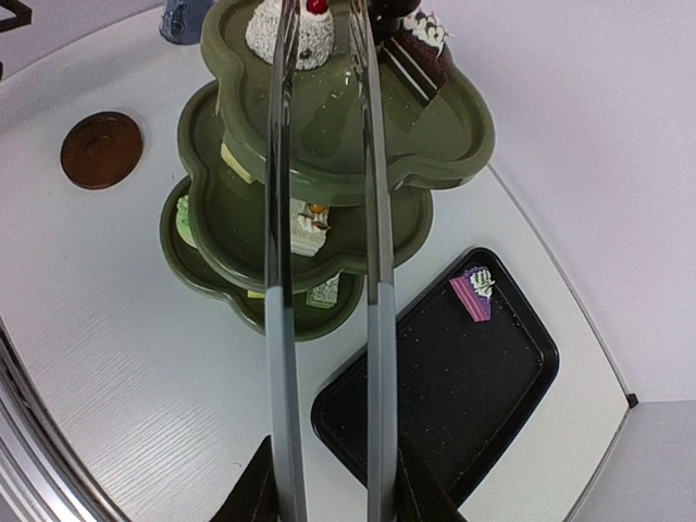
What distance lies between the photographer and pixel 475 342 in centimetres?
48.3

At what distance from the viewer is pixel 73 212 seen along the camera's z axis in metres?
0.360

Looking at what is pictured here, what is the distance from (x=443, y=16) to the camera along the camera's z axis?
492mm

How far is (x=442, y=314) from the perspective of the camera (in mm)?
476

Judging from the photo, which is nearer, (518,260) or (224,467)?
(224,467)

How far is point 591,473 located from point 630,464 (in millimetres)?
88

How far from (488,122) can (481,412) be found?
0.388 m

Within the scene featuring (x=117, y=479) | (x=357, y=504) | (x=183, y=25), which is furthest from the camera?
(x=183, y=25)

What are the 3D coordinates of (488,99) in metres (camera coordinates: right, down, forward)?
(0.238, -0.260, 0.530)

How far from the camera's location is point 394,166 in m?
0.190

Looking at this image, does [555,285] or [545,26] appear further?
[555,285]

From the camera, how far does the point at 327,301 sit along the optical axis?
407 mm

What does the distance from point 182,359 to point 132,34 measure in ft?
1.602

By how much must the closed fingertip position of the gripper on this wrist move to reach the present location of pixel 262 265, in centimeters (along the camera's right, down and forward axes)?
(-5.7, -4.9, 18.1)

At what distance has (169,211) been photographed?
15.20 inches

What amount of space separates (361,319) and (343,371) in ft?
0.217

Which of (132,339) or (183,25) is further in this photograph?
(183,25)

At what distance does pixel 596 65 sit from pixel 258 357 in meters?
0.559

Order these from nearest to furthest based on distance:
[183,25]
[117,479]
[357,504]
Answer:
[117,479] → [357,504] → [183,25]

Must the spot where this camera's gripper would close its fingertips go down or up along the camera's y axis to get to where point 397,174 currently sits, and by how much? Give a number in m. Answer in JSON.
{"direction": "up", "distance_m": 0.097}

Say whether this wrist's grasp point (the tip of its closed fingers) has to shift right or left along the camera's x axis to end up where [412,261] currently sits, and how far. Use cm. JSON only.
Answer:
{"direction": "right", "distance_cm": 9.5}

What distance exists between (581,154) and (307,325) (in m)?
0.458

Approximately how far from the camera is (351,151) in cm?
19.6

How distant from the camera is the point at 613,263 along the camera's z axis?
1.660ft

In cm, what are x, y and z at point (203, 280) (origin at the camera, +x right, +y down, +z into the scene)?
(-14.7, 1.9, 38.4)

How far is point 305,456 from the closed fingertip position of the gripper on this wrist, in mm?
328

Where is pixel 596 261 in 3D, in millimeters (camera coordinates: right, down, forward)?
(434, -1, 533)
